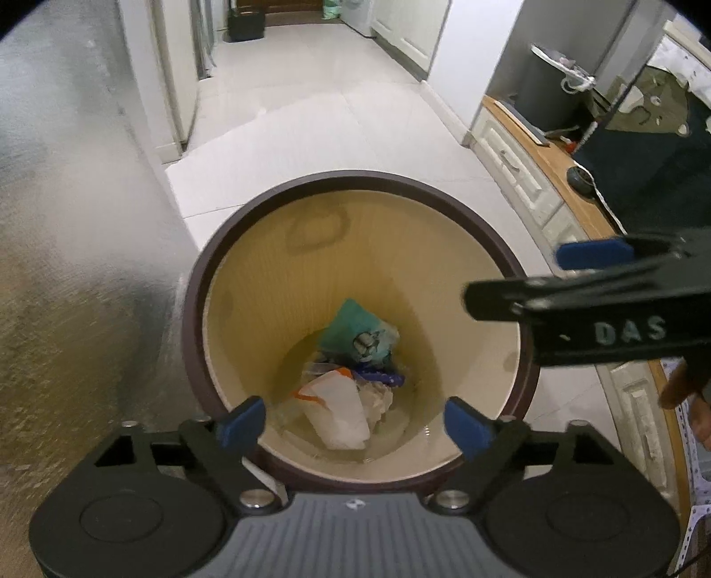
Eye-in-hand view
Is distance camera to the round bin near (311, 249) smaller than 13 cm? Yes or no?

no

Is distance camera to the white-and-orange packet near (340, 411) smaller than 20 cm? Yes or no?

no

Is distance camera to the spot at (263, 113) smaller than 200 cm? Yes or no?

yes

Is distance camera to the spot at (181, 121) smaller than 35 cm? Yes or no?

no

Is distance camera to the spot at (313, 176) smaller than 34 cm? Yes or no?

yes

